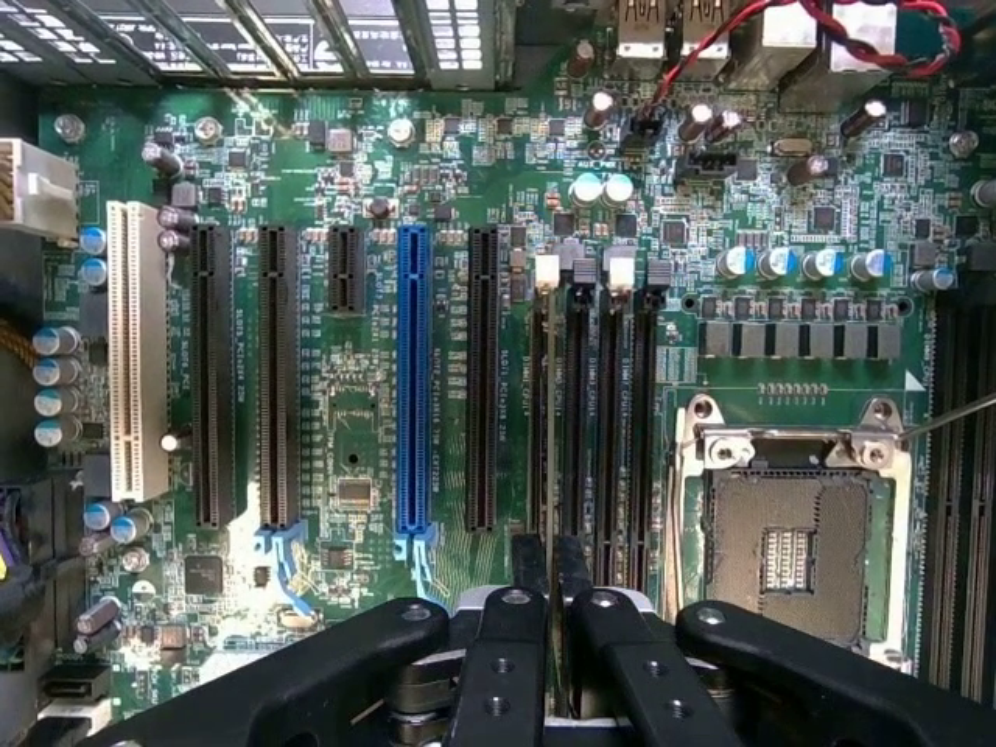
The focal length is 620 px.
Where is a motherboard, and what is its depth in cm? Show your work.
Pixel: (399, 333)
Endpoints: (73, 400), (932, 349)
Size in the image = √((932 − 73)² + (400 − 349)²) = 861 px
True size ≈ 26.4 cm
Distance from the camera = focal length × true size ÷ size in the image = 620 × 26.4 ÷ 861 = 19.0 cm
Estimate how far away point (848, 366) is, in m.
0.187
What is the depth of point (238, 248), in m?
0.184
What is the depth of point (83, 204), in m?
0.182
